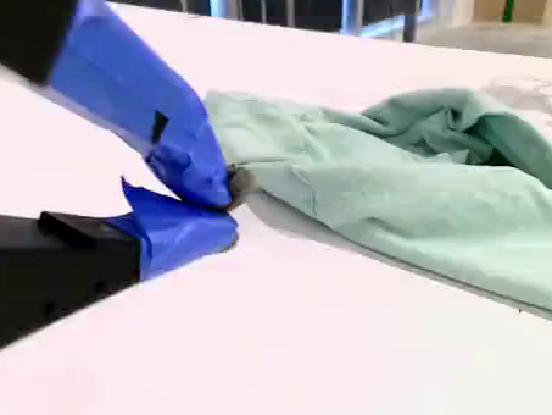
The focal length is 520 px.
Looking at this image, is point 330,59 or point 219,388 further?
point 330,59

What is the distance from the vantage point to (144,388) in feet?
0.520

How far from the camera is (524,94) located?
18.11 inches

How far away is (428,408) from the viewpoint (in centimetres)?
15.2

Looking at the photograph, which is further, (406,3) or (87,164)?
(406,3)

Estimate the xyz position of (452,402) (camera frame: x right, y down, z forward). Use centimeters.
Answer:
(5.2, 6.3, 15.4)

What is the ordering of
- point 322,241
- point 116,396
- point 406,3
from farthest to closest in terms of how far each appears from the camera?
point 406,3
point 322,241
point 116,396

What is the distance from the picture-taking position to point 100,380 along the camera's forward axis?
0.162m

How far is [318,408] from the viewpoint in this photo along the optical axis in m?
0.152

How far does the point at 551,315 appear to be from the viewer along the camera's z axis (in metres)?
0.189

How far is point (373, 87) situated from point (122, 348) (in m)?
0.385

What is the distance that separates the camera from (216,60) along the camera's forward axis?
0.591 meters

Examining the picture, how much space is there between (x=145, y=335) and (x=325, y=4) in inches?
113.44

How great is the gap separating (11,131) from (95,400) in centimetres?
27.5

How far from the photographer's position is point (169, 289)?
0.663ft

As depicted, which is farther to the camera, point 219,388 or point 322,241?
point 322,241

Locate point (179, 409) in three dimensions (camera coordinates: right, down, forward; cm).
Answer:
(-2.8, 6.4, 15.2)

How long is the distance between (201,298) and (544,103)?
0.367 meters

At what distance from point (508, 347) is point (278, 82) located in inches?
14.95

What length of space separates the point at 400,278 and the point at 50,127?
0.280 m

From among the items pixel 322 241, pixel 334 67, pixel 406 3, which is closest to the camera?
pixel 322 241

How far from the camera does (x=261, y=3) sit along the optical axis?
259.6 cm

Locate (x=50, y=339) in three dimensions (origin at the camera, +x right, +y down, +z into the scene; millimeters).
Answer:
(-75, 49, 178)
